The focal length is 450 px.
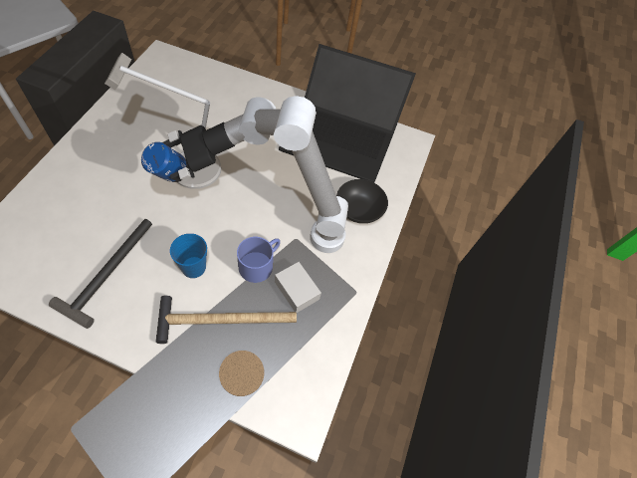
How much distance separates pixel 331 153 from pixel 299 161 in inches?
17.36

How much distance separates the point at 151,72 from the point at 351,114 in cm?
67.9

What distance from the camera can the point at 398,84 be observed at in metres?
1.366

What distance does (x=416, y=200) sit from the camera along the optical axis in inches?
84.10

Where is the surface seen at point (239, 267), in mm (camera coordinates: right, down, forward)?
(-195, 70, 1104)

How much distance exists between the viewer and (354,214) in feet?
4.144

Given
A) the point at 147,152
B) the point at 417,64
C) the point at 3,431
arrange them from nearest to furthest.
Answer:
the point at 147,152, the point at 3,431, the point at 417,64

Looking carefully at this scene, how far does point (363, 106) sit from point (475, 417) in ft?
3.019

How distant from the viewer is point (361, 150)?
54.08 inches

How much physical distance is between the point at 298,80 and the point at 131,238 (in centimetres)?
164.3

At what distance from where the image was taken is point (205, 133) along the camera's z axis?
3.260 feet

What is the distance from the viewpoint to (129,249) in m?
1.120

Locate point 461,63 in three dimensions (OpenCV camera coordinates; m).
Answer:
(0.824, -1.018, 2.682)

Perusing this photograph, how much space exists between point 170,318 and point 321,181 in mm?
469

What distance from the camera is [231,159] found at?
1.321m

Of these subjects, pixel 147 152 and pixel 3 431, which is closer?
pixel 147 152

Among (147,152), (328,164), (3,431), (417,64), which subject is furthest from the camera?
(417,64)

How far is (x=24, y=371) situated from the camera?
1.557 m

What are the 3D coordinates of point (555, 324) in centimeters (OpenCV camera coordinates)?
(47.4, 17.0, 93.9)

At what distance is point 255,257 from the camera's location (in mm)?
1161

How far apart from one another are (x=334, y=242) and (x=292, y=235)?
0.120 metres

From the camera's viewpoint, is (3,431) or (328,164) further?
(3,431)
